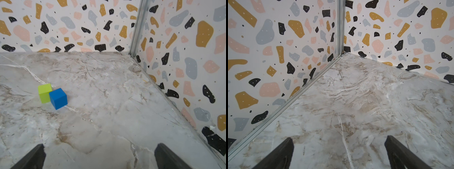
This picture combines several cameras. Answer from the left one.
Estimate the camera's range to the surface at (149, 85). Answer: approximately 38.0 cm
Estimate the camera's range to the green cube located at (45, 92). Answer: approximately 24.7 cm
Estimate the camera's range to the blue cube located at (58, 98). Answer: approximately 24.0 cm
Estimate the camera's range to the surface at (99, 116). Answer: approximately 25.8 cm
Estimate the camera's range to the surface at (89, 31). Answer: approximately 50.2 cm
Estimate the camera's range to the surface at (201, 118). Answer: approximately 32.2 cm
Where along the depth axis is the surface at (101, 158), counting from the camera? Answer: approximately 19.5 cm
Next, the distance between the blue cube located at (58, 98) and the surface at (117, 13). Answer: approximately 42.7 cm
